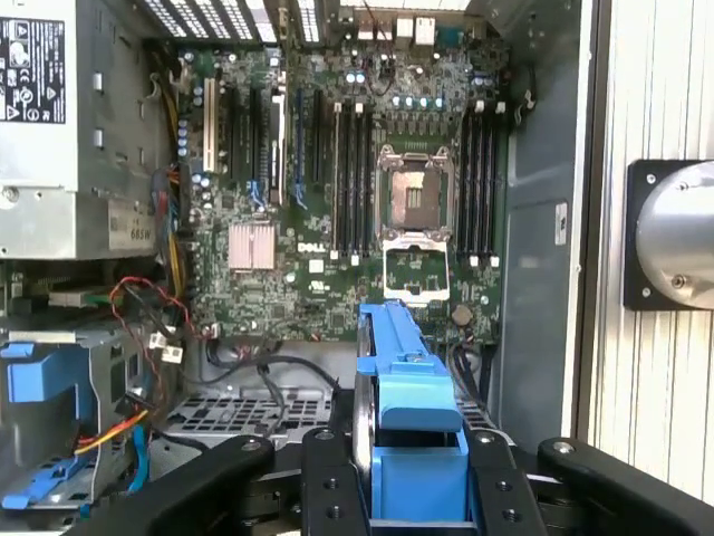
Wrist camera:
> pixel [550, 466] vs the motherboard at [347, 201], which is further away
motherboard at [347, 201]
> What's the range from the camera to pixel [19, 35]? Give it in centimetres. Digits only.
27.1
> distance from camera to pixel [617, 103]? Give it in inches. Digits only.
18.0
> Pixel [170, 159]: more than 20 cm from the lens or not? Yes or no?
Yes.
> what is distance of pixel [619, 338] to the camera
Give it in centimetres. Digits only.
47.3
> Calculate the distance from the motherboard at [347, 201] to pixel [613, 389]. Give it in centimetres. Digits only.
35.4
